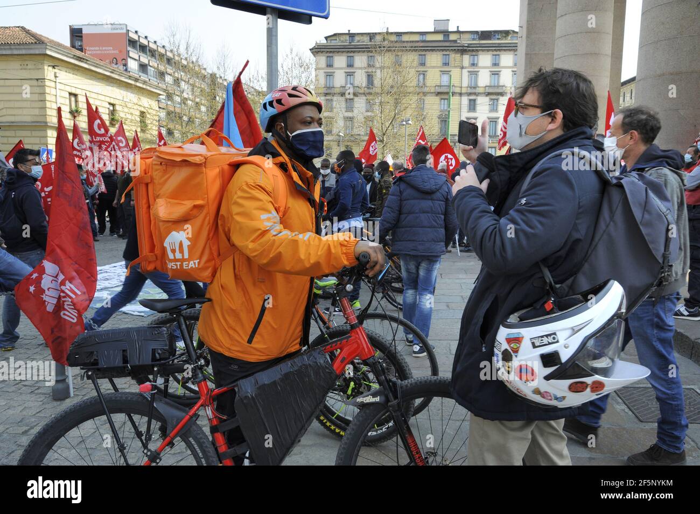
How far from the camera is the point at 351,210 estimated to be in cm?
790

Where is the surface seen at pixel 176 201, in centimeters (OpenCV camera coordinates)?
(-72, -23, 221)

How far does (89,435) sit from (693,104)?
9203 mm

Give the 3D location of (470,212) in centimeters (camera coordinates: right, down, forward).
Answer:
(43, -16, 189)

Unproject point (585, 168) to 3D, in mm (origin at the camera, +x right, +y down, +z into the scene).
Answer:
(797, -299, 1790)

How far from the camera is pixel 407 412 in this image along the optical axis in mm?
2447

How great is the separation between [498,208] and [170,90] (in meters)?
31.3

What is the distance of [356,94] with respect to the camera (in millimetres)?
71000

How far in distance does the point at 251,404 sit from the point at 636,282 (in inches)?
64.2

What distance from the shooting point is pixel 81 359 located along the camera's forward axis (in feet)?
7.53

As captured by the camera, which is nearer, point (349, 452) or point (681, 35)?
point (349, 452)

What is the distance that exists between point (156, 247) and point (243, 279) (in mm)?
403

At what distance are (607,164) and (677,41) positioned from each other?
786 centimetres

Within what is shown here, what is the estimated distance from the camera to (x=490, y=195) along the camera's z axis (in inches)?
79.3

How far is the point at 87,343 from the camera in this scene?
2.33 m

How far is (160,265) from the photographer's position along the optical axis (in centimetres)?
235

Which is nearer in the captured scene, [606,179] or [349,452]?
[606,179]

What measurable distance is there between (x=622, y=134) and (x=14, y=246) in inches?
244

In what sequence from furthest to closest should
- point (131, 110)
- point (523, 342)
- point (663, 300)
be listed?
1. point (131, 110)
2. point (663, 300)
3. point (523, 342)

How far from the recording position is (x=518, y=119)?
2.03 meters

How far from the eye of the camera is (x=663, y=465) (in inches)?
120

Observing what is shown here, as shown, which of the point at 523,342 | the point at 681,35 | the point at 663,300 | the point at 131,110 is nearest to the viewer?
the point at 523,342

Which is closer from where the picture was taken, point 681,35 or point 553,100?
point 553,100
